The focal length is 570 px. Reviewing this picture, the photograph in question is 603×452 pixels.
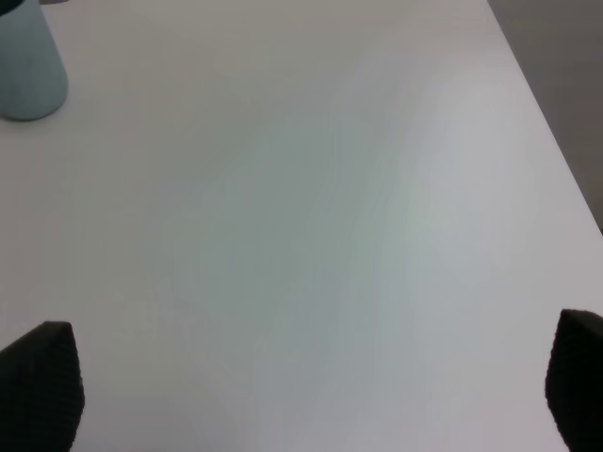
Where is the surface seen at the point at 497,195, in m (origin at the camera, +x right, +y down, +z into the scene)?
(0.160, -0.026, 0.476)

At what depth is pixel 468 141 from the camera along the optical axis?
514 millimetres

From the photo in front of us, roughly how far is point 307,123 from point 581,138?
2.178 feet

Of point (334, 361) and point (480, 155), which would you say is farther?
point (480, 155)

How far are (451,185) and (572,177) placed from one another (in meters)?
0.11

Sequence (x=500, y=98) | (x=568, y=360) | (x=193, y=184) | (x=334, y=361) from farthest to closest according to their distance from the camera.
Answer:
(x=500, y=98) > (x=193, y=184) > (x=334, y=361) > (x=568, y=360)

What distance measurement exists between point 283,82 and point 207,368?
295 millimetres

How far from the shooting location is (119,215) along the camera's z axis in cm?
43.5

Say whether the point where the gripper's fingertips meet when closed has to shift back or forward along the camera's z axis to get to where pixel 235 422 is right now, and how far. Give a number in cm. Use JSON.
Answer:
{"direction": "forward", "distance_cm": 22.5}

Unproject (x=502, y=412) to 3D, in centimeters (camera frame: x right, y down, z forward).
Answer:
(12.4, 11.6, 36.1)

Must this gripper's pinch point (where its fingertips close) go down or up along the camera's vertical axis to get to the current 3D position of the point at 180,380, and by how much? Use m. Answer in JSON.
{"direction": "down", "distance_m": 0.066}

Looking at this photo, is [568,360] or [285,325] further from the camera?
[285,325]

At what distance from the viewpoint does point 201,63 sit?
1.826 ft

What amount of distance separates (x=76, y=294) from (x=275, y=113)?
234 millimetres

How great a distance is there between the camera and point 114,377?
0.36 meters

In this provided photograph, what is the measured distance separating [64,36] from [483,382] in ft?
1.62

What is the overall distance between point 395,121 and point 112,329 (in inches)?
11.95

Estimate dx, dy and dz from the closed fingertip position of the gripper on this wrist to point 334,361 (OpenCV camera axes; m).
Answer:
(0.017, 0.058, 0.254)

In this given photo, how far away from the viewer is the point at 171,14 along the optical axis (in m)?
0.60

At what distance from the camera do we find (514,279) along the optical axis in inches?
16.74

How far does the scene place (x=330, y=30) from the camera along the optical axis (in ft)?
1.99

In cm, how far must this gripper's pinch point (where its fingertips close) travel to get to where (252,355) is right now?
26.0

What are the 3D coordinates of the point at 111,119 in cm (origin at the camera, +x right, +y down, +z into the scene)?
(-16.6, -9.3, 50.0)

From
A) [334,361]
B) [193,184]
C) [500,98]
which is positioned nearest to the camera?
[334,361]

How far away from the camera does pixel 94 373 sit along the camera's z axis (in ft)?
1.17

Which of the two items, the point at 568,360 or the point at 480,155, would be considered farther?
the point at 480,155

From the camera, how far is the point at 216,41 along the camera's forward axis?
580 mm
